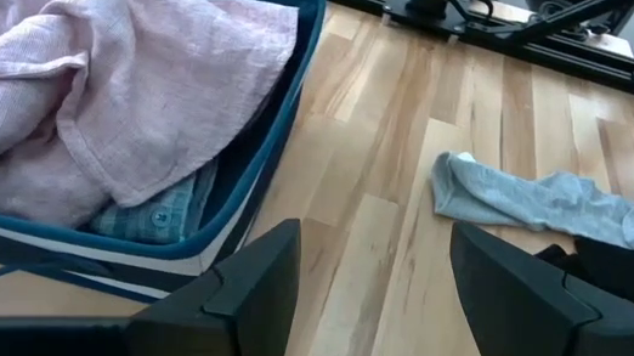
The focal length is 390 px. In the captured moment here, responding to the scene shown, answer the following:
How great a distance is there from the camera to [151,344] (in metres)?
0.039

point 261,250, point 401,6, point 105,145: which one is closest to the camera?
point 261,250

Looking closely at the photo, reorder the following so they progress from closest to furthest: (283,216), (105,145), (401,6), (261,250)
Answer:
(261,250)
(105,145)
(283,216)
(401,6)

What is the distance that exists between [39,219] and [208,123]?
13.0 centimetres

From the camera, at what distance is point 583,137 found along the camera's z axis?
19.04 inches

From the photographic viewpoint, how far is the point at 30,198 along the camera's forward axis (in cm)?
24.4

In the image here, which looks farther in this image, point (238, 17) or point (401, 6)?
point (401, 6)

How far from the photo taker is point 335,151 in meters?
0.420

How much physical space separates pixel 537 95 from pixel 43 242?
576 mm

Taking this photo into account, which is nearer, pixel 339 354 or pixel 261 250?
pixel 261 250

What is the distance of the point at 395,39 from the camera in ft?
1.901

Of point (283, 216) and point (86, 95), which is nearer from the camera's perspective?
point (86, 95)

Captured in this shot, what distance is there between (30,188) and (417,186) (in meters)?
0.316

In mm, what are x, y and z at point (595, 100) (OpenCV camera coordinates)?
(406, -113, 542)

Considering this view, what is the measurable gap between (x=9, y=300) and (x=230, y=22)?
0.265 meters

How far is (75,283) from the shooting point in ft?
0.977

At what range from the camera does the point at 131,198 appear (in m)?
0.265

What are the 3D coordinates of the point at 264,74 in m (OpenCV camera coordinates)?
(-0.043, -0.085, 0.325)

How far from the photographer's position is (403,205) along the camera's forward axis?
1.256 feet

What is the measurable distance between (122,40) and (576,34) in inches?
26.10

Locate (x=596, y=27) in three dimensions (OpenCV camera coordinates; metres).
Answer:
(0.469, -0.253, 0.623)

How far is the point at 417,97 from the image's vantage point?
1.628 feet
